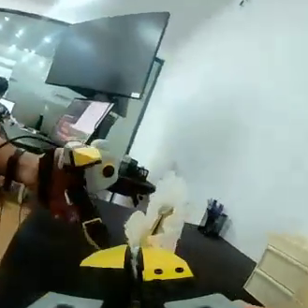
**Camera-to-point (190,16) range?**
168 centimetres

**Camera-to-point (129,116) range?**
267 centimetres

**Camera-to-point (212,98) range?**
120 centimetres

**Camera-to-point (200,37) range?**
169 centimetres

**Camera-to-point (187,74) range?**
172 centimetres

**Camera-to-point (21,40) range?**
196 centimetres

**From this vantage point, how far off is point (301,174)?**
52 centimetres

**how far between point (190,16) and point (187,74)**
70 centimetres

